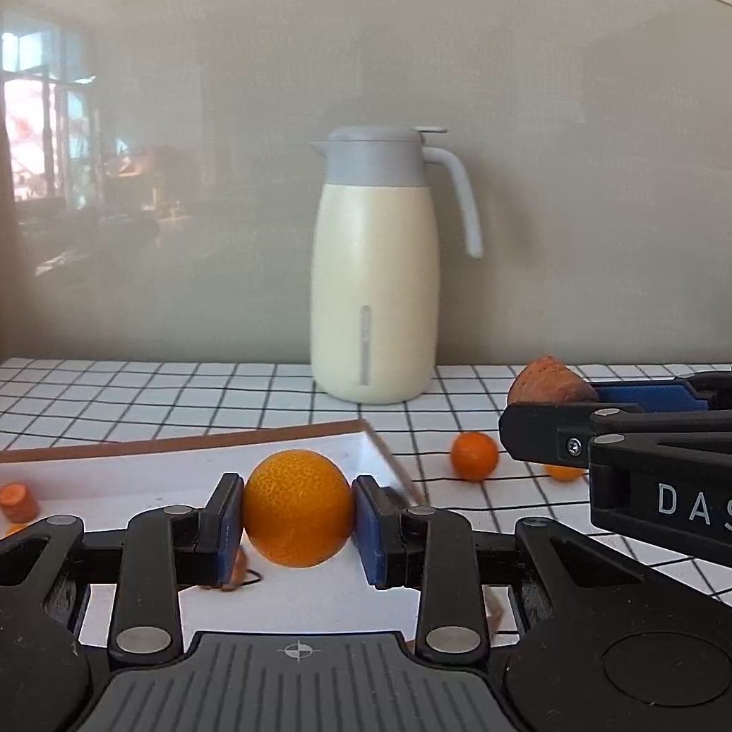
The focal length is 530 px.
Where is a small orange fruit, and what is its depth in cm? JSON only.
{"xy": [475, 457], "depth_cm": 39.3}
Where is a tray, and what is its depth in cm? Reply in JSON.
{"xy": [165, 447], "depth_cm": 38.5}
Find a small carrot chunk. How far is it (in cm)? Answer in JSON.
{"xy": [16, 500], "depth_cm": 33.8}
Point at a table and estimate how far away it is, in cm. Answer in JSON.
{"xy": [173, 399], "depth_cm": 55.8}
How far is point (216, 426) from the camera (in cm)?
50.3
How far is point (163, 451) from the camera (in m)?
0.38
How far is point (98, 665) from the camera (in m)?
0.06
